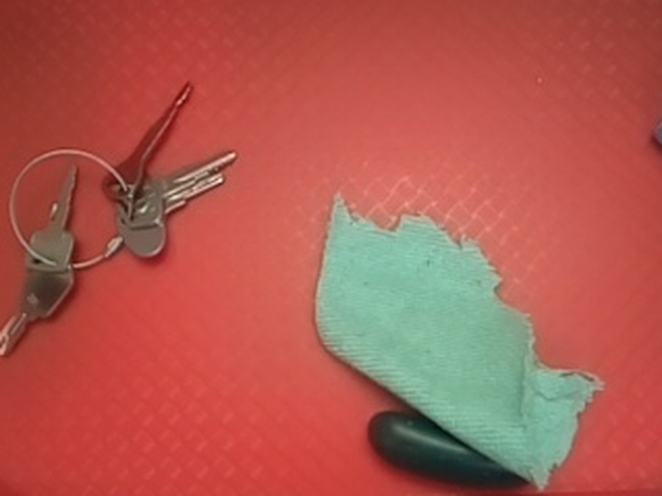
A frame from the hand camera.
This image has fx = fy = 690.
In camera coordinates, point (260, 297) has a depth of 0.306 m.
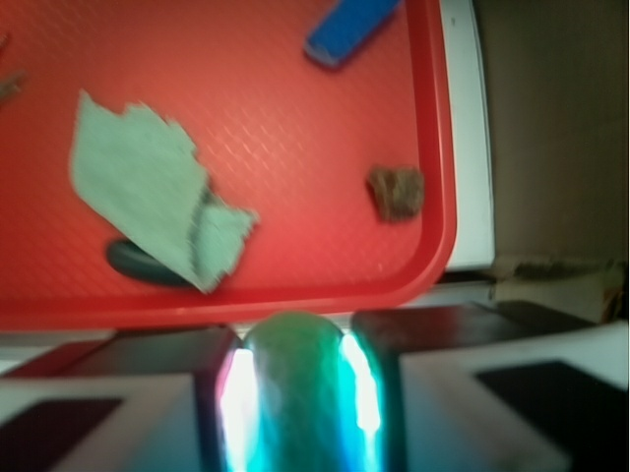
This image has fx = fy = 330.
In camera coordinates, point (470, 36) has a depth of 0.231 m.
